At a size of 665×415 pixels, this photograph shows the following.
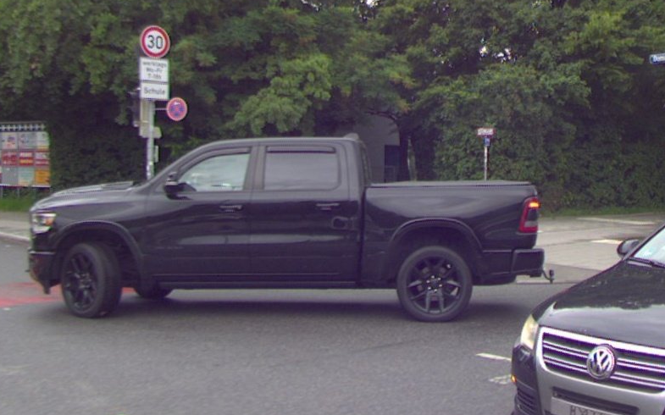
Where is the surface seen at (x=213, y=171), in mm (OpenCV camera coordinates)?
(-1321, -396, 9553)

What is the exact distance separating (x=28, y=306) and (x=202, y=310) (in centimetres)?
204

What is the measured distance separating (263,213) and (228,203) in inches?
15.2

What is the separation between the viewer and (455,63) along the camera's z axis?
3090cm

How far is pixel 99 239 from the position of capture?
369 inches

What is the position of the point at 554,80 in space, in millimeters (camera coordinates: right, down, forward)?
(6246, -3442, 23153)

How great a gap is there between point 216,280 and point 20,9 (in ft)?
55.2

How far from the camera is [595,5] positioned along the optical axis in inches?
963

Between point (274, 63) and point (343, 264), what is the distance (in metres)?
15.9

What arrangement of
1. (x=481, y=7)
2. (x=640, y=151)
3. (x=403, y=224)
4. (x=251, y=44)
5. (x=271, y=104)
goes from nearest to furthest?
1. (x=403, y=224)
2. (x=271, y=104)
3. (x=481, y=7)
4. (x=251, y=44)
5. (x=640, y=151)

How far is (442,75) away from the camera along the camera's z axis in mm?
28139

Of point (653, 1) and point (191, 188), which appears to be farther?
point (653, 1)

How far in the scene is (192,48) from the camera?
22758mm

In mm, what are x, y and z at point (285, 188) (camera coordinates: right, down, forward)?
(-501, -195, 9088)

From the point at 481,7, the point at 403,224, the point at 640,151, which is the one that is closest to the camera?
the point at 403,224

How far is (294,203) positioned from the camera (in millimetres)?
9045

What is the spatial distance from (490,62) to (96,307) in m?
18.2

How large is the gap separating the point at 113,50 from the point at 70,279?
1561 cm

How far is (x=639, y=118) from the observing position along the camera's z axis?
2893 centimetres

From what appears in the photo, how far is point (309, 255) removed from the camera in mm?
9035

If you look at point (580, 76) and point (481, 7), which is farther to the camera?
point (481, 7)

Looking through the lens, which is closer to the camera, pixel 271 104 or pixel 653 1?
pixel 271 104

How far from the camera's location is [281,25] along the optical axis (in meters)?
23.3
